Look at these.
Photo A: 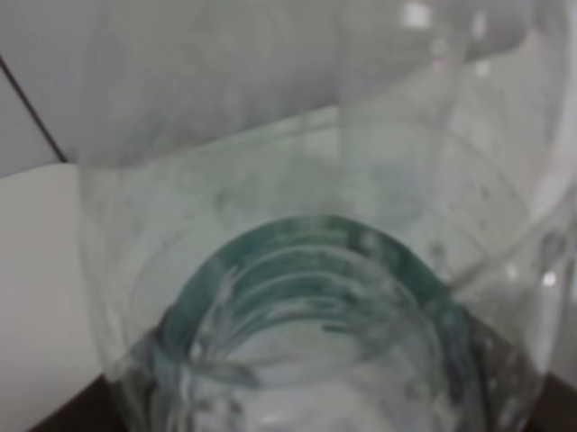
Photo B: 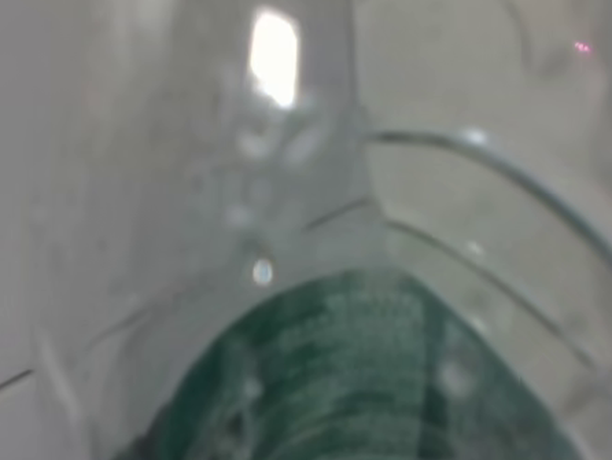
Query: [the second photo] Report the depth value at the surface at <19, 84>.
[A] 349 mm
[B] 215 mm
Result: A
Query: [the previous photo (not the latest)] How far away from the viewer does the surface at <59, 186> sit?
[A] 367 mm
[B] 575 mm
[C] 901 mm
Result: A
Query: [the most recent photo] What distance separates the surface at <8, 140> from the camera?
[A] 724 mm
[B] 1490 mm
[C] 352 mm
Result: C
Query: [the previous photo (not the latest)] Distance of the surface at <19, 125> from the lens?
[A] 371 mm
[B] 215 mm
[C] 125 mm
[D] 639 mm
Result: A
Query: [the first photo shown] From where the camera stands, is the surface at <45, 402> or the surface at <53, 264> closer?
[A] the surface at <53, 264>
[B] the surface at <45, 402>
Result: B
